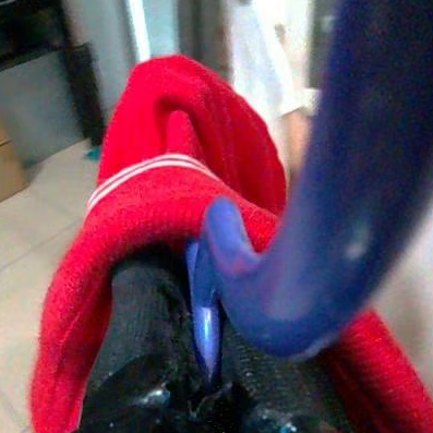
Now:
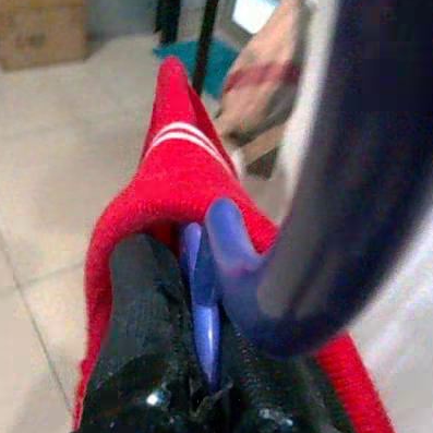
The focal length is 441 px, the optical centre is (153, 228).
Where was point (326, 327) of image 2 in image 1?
on the gripper
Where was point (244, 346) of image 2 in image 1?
on the gripper
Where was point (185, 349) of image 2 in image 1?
on the gripper
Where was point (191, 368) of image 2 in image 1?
on the gripper
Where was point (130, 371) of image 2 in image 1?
on the gripper
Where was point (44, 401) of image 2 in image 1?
out of view
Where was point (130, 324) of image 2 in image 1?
on the gripper
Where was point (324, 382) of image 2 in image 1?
on the gripper
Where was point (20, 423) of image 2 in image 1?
out of view
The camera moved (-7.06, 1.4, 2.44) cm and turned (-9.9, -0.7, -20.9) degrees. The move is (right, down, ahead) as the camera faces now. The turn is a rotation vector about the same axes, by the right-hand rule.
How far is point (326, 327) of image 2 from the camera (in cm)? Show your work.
In image 1: it moves with the camera, so can't triangulate
Estimated depth ≈ 5.9 cm
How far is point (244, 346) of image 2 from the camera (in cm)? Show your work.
In image 1: it moves with the camera, so can't triangulate
Estimated depth ≈ 6.2 cm
